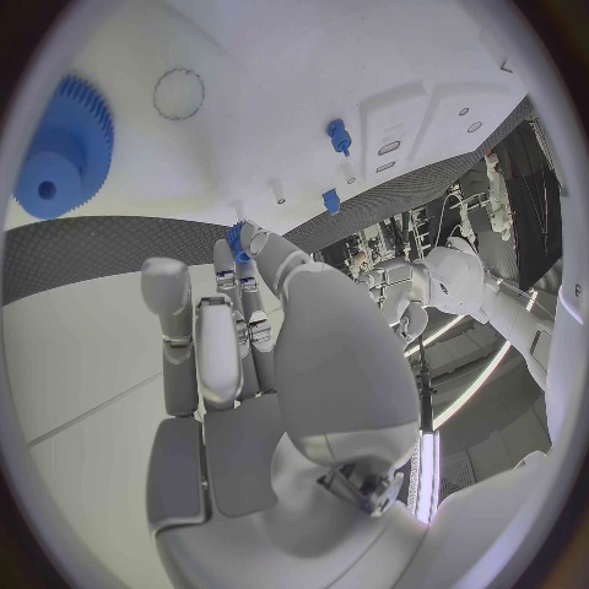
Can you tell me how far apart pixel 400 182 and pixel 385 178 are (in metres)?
0.072

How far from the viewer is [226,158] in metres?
0.097

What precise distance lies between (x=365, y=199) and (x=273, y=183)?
22.6 cm

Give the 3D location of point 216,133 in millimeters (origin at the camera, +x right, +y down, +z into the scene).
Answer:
(-43, -76, 74)

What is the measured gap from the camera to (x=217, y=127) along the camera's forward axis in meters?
0.071

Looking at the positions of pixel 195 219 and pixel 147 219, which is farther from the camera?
pixel 195 219

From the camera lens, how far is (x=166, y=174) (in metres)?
0.082

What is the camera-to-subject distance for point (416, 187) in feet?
0.945

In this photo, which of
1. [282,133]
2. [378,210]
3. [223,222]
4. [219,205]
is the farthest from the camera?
[378,210]

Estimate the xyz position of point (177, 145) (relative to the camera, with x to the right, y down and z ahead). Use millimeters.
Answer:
(-64, -69, 68)

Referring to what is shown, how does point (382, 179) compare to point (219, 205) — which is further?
point (382, 179)

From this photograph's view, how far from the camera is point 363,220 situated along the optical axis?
45.4 cm

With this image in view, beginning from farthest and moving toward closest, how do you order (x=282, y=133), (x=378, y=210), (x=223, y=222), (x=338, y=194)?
1. (x=378, y=210)
2. (x=338, y=194)
3. (x=223, y=222)
4. (x=282, y=133)

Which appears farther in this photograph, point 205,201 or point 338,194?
point 338,194

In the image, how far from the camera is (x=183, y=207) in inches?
4.94

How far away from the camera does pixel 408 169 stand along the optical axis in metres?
0.191

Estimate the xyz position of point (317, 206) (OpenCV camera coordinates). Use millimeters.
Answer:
(44, -113, 251)

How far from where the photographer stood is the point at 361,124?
0.098 metres

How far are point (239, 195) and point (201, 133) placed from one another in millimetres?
78

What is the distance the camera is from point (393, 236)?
26.78 inches

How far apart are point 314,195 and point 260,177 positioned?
9.9 centimetres

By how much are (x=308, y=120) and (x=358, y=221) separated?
1.385 ft

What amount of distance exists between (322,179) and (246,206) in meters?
0.091
